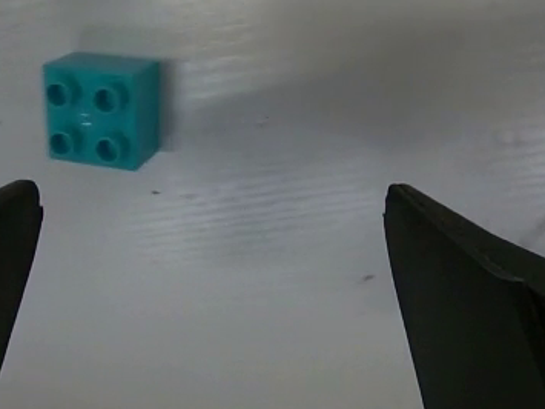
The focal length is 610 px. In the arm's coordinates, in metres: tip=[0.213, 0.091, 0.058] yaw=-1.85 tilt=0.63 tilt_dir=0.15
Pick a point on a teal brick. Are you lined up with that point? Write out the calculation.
Teal brick: pixel (102, 96)
Where the gripper would land if lowered straight down: (259, 135)
Error right in the picture: about -0.045 m
Error up in the picture: about 0.014 m
Picture right, in the arm's axes = (cos(yaw), sin(yaw)) = (cos(-1.85), sin(-1.85)) = (-0.276, -0.961)
Picture up, in the arm's axes = (-sin(yaw), cos(yaw)) = (0.961, -0.276)
Move = error right * picture right + error up * picture up = -0.045 * (-0.276, -0.961) + 0.014 * (0.961, -0.276) = (0.026, 0.039) m
New position = tip + move = (0.213, 0.091) + (0.026, 0.039) = (0.239, 0.130) m
Distance to move = sqrt(0.026^2 + 0.039^2) = 0.047 m
Lined up (within 0.02 m)? 0.047 >= 0.02, so no
